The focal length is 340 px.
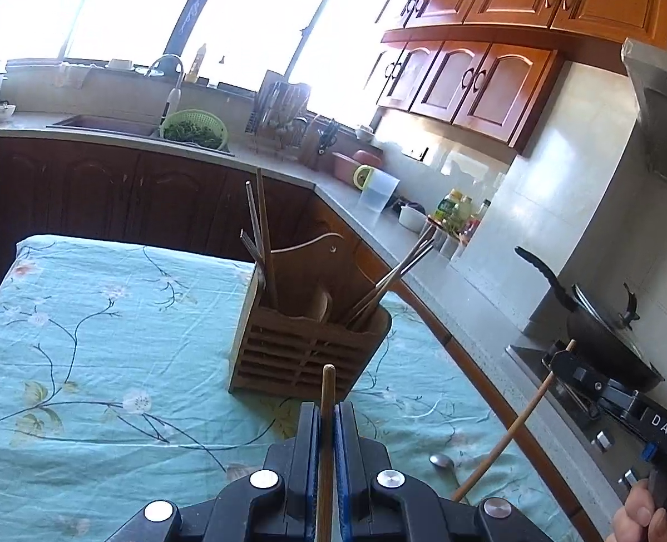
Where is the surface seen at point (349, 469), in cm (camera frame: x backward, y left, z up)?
(-7.6, -0.4, -5.0)

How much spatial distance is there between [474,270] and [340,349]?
33.54 inches

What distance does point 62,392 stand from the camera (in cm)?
25.6

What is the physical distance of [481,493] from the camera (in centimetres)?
34.6

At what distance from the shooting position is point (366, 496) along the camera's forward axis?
0.222ft

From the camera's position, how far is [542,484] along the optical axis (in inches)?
15.27

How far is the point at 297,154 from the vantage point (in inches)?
71.56

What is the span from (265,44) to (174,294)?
1633 millimetres

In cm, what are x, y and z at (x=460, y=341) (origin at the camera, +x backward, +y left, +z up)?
(-65.0, -25.9, -13.7)

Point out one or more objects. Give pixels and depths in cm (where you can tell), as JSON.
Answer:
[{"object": "teal floral cloth", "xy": [70, 390], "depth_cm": 26.4}, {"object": "wooden chopstick", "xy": [325, 390]}, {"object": "wok", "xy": [605, 334], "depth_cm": 55.4}, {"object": "slatted wooden utensil holder", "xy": [307, 349], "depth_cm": 36.6}, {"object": "metal spoon", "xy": [443, 462], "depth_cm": 39.0}]

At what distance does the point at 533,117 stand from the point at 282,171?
1.03 metres

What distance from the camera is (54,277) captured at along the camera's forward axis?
15.36 inches

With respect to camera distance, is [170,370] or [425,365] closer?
[170,370]

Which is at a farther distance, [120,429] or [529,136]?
[529,136]

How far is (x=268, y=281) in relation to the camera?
13.49 inches

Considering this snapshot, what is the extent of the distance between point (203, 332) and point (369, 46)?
6.506ft

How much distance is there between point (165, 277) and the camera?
514mm

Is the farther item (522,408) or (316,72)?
(316,72)
